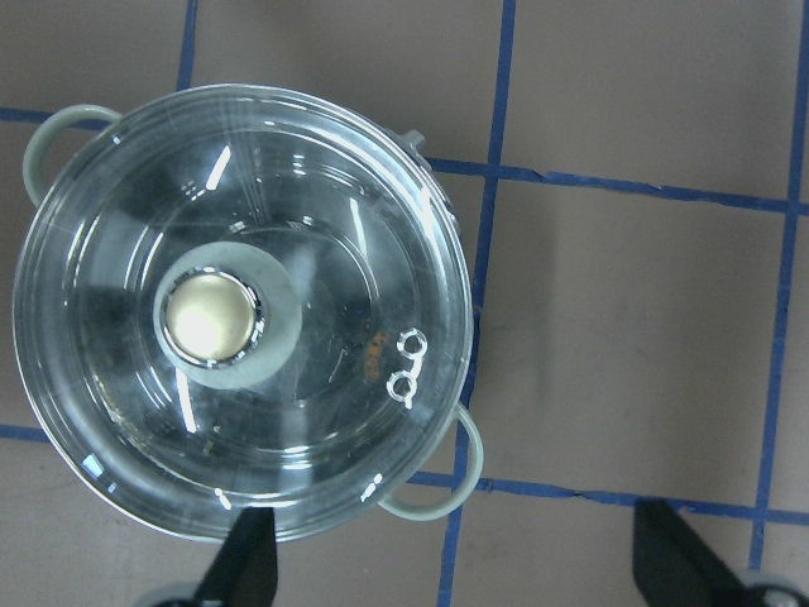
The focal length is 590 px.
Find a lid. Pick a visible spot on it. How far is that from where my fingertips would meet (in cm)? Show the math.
Where the fingertips would meet: pixel (450, 517), depth ~ 16.0 cm
Lid: pixel (355, 254), depth ~ 37.7 cm
Ahead = object depth - fingertip depth = 37.7 - 16.0 = 21.7 cm
Right of the fingertips ~ -4.4 cm
Down from the fingertips ~ -9.0 cm
Distance = sqrt(ahead**2 + right**2 + down**2) = sqrt(21.7**2 + (-4.4)**2 + (-9.0)**2) = 23.9 cm
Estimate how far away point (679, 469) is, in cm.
45.0
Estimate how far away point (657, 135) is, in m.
0.45
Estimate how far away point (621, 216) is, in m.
0.45
